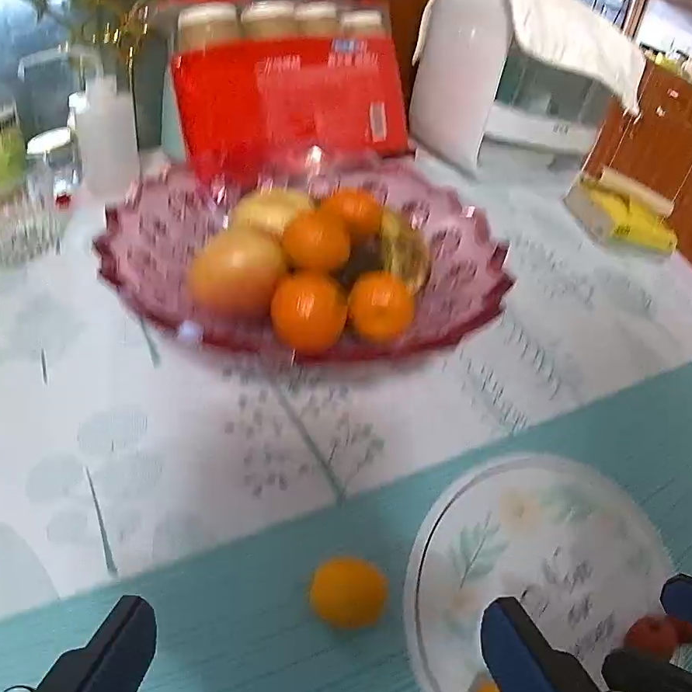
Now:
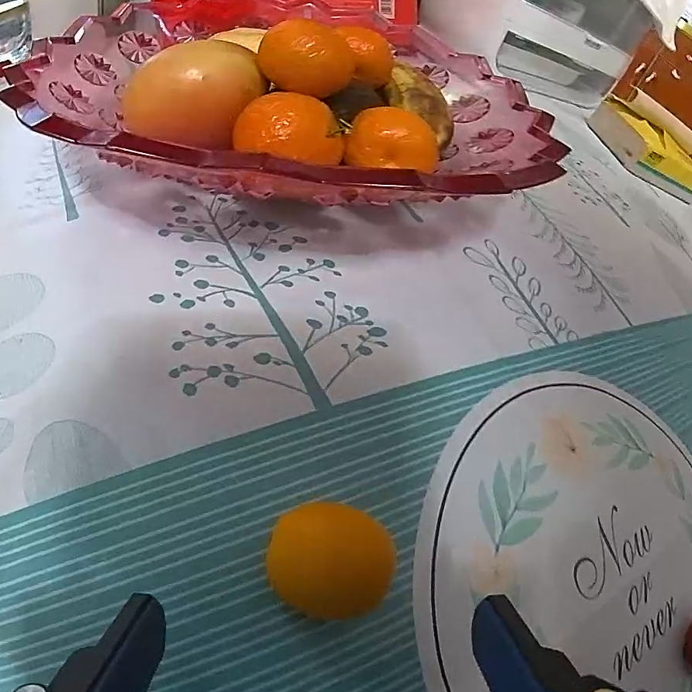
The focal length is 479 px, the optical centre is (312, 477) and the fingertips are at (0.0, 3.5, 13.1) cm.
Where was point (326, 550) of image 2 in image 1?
[346, 587]
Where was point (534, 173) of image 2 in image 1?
[482, 318]
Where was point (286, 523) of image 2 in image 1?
[321, 570]
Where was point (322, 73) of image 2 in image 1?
[329, 256]
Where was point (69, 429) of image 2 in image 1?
[180, 518]
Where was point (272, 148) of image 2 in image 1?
[299, 328]
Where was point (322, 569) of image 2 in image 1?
[343, 599]
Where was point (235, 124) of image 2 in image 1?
[272, 303]
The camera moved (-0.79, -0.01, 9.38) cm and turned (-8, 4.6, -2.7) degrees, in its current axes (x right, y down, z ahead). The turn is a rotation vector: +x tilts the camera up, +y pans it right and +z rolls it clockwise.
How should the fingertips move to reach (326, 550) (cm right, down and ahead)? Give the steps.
In image 1: (346, 587)
Lens distortion: too large to triangulate
Depth by eye ≈ 11.9 cm
Right of the camera = (x - centre x) · depth / focal length = (326 - 312) · 11.9 / 479 = 0.3 cm
Down from the camera = (y - centre y) · depth / focal length = (550 - 477) · 11.9 / 479 = 1.8 cm
Offset = (right, down, depth) - fingertips = (0.3, 1.8, 11.9) - (0.0, 3.5, 13.1) = (0.3, -1.7, -1.2) cm
Between the fingers? no
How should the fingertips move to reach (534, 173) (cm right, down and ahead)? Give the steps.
In image 1: (482, 318)
Lens distortion: too large to triangulate
Depth by eye ≈ 14.4 cm
Right of the camera ≈ 8.7 cm
Down from the camera ≈ -11.8 cm
Offset = (right, down, depth) - fingertips = (8.7, -11.8, 14.4) - (0.0, 3.5, 13.1) = (8.7, -15.3, 1.3) cm
Between the fingers? no
